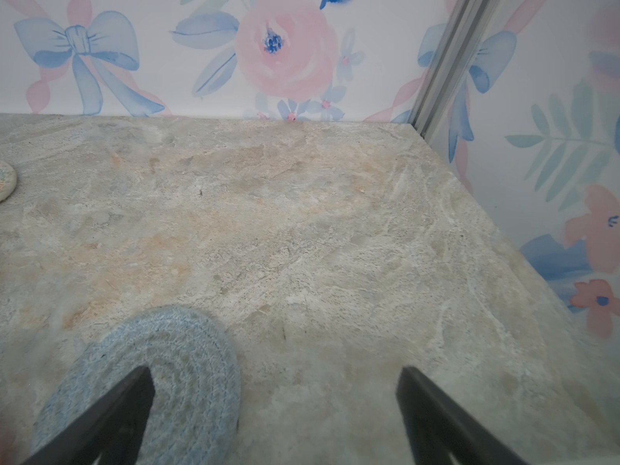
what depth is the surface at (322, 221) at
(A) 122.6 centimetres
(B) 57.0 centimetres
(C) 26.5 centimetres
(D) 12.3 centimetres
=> C
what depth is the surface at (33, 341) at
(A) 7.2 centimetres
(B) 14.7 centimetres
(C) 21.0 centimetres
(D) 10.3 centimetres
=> B
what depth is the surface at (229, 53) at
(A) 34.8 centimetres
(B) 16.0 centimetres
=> A
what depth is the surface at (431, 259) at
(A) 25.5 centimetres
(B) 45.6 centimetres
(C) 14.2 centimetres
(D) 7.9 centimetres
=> A
